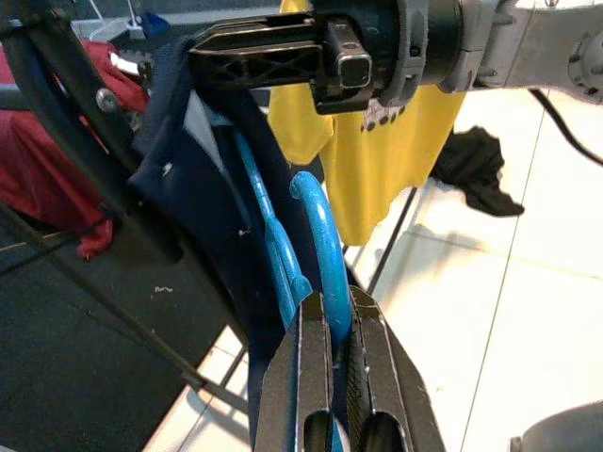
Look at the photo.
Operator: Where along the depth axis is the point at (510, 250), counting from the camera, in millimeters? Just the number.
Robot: 1051
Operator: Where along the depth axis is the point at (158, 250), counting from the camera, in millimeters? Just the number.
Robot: 235
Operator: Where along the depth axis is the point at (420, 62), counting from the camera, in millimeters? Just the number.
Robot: 181
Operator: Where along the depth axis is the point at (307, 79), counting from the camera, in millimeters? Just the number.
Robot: 180
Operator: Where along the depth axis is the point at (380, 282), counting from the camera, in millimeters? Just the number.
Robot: 1066
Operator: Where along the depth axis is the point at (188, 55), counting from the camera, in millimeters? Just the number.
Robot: 169
